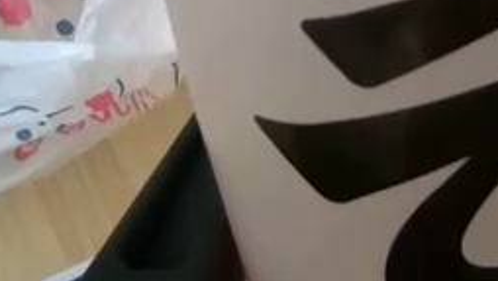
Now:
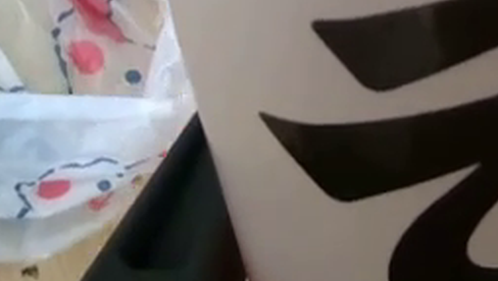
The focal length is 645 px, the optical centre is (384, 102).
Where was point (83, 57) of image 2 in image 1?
[8, 8]
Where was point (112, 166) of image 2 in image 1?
[33, 114]
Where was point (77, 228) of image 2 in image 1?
out of view
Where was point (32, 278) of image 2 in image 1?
out of view
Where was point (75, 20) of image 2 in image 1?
out of view
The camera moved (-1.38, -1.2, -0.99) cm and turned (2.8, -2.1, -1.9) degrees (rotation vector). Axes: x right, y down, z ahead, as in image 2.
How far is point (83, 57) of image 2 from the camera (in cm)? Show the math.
In image 1: (8, 8)
Lens distortion: small
Without the rotation = (8, 8) rotated by (-2.8, 2.1, 1.9) degrees = (44, 30)
Parallax in x = 44 − 83 = -39 px
Pixels from centre = 44 − 384 = -340 px
Depth = (focal length × move right − pixels from centre × move ahead) ÷ parallax = (645 × (-1.38) − (-340) × (-0.99)) ÷ (-39) = (-890.1 − 336.6) ÷ (-39) = -1226.7 ÷ (-39) = 31.5 cm
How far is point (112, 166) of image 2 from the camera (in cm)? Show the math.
In image 1: (33, 114)
Lens distortion: small
Without the rotation = (33, 114) rotated by (-2.8, 2.1, 1.9) degrees = (62, 134)
Parallax in x = 62 − 112 = -50 px
Pixels from centre = 62 − 384 = -322 px
Depth = (focal length × move right − pixels from centre × move ahead) ÷ parallax = (645 × (-1.38) − (-322) × (-0.99)) ÷ (-50) = (-890.1 − 318.78) ÷ (-50) = -1208.88 ÷ (-50) = 24.2 cm
